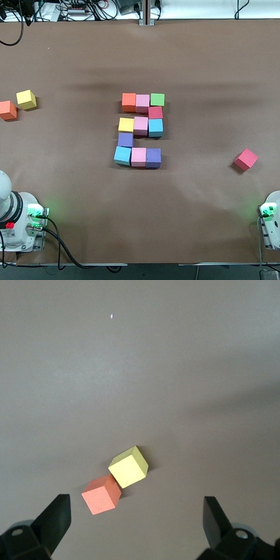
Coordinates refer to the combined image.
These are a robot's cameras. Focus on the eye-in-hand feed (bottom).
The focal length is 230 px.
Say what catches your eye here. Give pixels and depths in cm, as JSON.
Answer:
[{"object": "loose yellow block", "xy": [128, 465], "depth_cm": 48.7}, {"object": "loose orange block", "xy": [101, 493], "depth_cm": 51.1}]

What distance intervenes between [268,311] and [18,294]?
0.52 m

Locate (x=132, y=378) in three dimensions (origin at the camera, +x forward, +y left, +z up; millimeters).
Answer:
(501, 16, 90)

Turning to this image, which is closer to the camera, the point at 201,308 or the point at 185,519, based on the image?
the point at 201,308

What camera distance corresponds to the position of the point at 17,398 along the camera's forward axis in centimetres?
54.9

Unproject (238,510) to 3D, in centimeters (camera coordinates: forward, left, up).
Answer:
(54.0, -24.4, -22.2)

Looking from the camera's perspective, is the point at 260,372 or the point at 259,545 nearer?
the point at 259,545

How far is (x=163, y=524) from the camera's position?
1.897 feet

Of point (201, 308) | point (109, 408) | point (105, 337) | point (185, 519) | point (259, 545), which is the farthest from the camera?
point (185, 519)

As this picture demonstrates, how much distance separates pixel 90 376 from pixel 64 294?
173mm

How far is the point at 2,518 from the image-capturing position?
2.105 feet

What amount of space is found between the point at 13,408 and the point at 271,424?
1.971 feet

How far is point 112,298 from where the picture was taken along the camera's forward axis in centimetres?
46.8

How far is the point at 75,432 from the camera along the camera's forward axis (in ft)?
1.80

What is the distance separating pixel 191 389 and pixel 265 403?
0.16 m

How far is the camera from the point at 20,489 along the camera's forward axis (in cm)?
61.1

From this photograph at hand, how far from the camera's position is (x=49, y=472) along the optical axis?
1.922ft

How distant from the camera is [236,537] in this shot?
100 millimetres
